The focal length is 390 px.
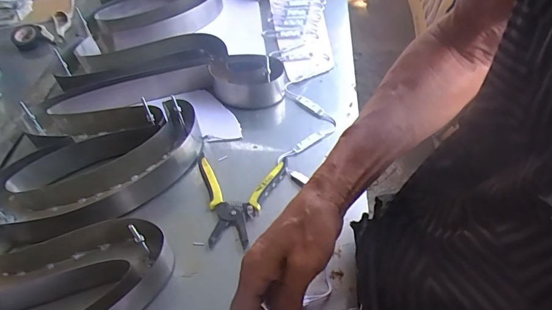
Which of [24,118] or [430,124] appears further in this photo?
[24,118]

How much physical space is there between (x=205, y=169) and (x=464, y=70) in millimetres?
374

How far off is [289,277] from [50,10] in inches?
37.58

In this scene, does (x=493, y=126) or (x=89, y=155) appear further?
(x=89, y=155)

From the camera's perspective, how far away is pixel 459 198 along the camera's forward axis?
27.3 centimetres

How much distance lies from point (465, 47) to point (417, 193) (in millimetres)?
156

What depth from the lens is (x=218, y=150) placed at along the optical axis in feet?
2.05

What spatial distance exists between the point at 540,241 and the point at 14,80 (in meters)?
0.91

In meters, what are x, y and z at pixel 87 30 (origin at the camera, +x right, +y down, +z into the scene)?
(-0.381, -0.251, 0.781)

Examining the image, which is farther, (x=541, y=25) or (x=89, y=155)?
(x=89, y=155)

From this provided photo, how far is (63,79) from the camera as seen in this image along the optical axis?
0.68 meters

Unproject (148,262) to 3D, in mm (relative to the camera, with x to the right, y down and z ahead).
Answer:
(-167, 141, 508)

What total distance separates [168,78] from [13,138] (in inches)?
11.16

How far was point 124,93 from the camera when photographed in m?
0.67

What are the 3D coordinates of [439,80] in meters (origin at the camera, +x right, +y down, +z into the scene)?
(0.159, -0.072, 0.377)

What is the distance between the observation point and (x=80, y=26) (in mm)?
772

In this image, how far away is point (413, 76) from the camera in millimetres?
378

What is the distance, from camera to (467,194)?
268 millimetres

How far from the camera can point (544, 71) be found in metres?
0.21

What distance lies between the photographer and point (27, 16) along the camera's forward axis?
0.91m

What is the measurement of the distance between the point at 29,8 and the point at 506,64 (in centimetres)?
105.1

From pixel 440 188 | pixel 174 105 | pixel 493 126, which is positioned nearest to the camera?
pixel 493 126

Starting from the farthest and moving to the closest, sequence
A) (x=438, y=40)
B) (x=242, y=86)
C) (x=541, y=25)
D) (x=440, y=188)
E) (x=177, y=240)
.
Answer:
(x=242, y=86), (x=177, y=240), (x=438, y=40), (x=440, y=188), (x=541, y=25)
